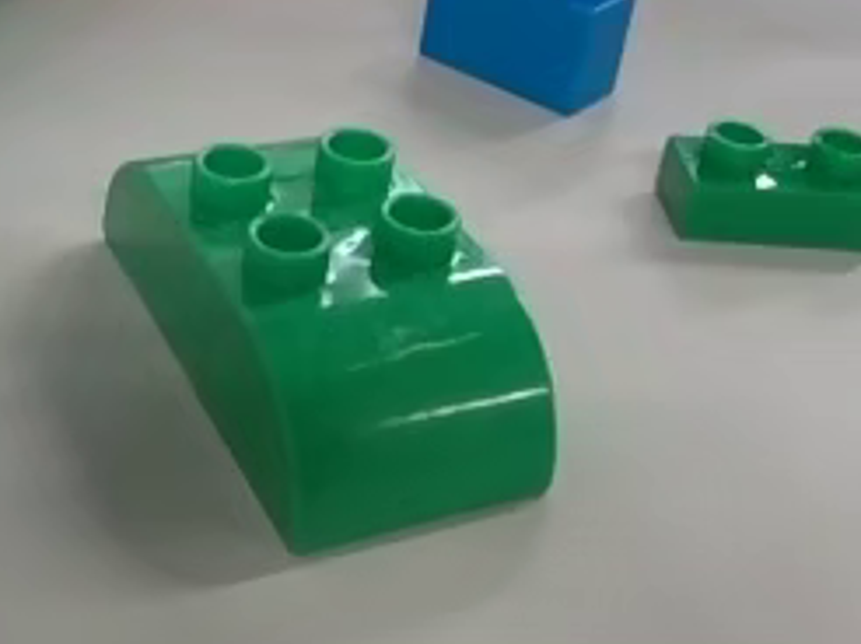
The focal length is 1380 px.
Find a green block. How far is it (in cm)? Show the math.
Pixel: (355, 341)
Edges: (203, 405), (477, 243)
Apparent size = √((477 − 203)² + (405 − 243)²) = 318 px
Real size ≈ 3.6 cm
Distance = focal length × real size / apparent size = 1380 × 3.6 / 318 = 15.6 cm
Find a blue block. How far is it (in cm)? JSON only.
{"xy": [526, 19], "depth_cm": 23.2}
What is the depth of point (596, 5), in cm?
22.7
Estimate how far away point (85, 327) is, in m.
0.17
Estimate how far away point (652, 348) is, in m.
0.18
